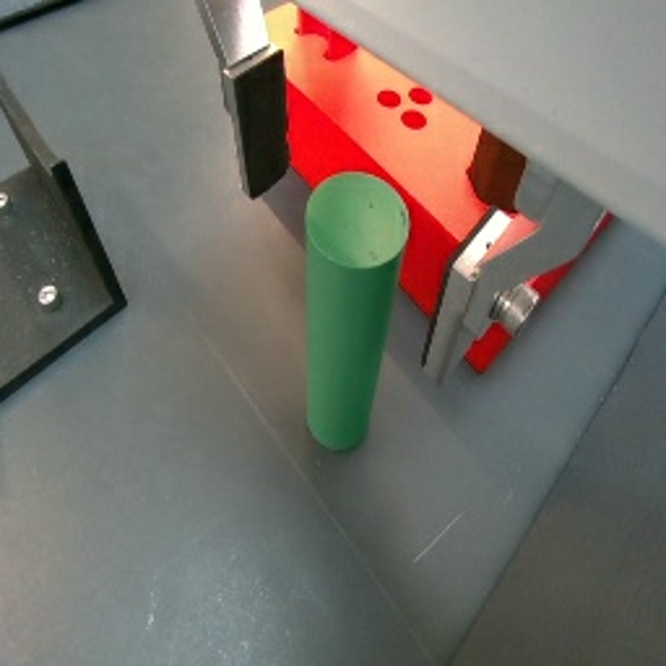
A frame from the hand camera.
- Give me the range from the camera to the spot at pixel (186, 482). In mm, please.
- 189mm
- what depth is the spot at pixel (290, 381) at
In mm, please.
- 214mm
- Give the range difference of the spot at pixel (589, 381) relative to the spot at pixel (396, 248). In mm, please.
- 99mm
